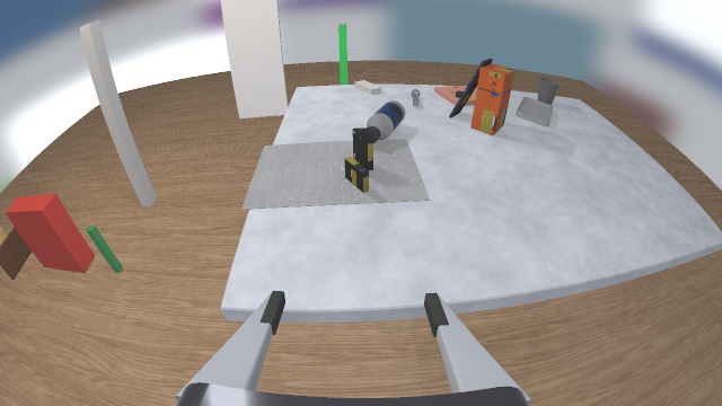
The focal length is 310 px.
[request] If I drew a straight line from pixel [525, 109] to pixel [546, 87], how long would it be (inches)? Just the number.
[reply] 5.1
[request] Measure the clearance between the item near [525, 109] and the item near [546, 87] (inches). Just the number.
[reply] 0.5
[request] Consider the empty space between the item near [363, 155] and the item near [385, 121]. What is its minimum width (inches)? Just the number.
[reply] 2.1
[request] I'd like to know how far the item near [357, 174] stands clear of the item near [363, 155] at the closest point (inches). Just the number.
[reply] 0.6
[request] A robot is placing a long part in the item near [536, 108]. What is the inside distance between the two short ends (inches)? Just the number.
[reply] 6.3
